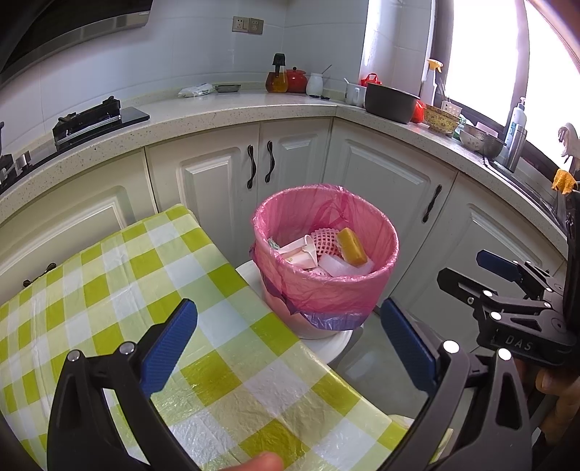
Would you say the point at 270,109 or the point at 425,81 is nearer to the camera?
the point at 270,109

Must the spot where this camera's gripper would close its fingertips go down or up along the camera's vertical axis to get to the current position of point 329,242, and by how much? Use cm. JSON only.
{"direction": "up", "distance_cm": 2.7}

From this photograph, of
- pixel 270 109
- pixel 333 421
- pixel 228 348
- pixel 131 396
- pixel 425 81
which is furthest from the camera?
pixel 425 81

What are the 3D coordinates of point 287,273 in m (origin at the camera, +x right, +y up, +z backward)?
(-0.002, -0.044, -0.277)

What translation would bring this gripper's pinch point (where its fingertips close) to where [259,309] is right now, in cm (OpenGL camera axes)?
(-4.1, -6.6, -17.3)

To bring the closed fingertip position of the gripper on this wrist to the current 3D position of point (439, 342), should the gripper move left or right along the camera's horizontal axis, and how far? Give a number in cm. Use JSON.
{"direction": "right", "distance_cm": 6.1}

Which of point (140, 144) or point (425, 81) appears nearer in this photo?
point (140, 144)

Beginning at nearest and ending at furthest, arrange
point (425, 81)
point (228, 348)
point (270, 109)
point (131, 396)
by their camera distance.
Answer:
point (131, 396) < point (228, 348) < point (270, 109) < point (425, 81)

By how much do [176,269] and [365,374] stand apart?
0.821m

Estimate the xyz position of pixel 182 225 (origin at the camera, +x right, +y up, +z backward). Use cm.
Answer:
(-21.6, 2.7, -42.1)

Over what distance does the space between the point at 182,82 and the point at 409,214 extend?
3.439 ft

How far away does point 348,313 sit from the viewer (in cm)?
31.6

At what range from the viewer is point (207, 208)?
0.563m

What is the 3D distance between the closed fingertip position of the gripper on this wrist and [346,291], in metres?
0.166

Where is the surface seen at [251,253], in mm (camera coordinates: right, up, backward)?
(-67, -27, -396)

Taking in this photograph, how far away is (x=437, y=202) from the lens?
54.3cm

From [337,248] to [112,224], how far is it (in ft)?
1.596

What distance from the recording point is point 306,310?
312 mm

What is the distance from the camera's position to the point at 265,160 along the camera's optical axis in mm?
609

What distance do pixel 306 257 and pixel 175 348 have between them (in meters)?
0.324

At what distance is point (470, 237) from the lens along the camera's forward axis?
19.21 inches

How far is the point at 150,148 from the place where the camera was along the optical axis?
1.190 feet

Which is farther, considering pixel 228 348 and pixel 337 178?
pixel 337 178

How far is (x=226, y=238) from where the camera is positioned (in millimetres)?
671

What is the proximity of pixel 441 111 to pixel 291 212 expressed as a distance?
665mm

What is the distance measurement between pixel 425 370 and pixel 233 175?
58.2cm

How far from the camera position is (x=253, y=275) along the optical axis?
1.714 ft
